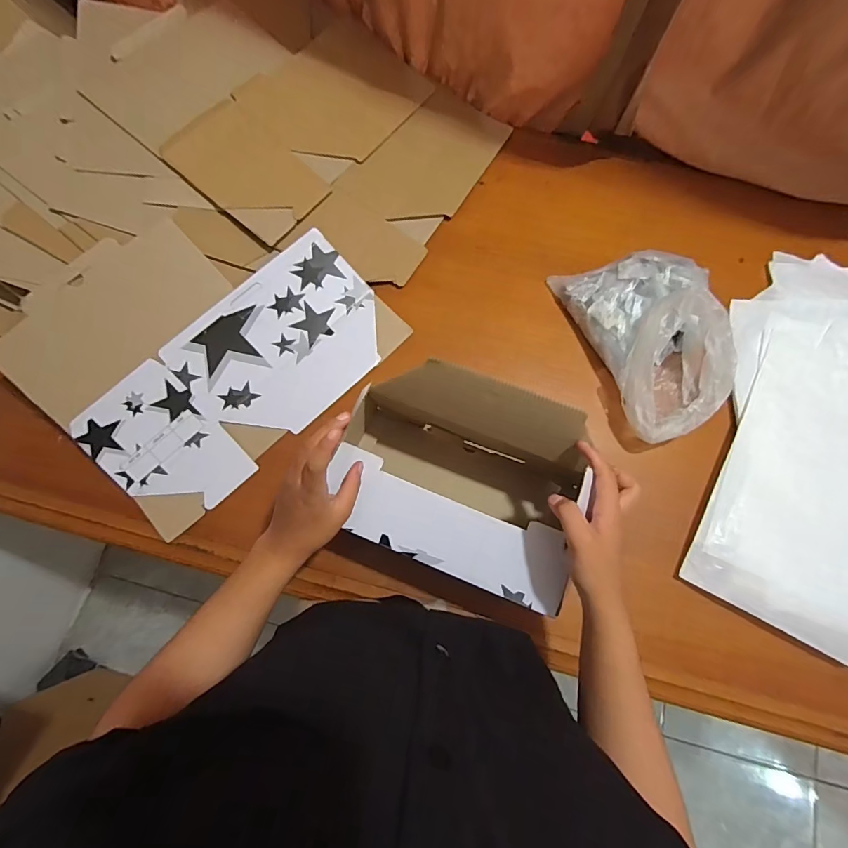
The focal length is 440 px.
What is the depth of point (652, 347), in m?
0.52
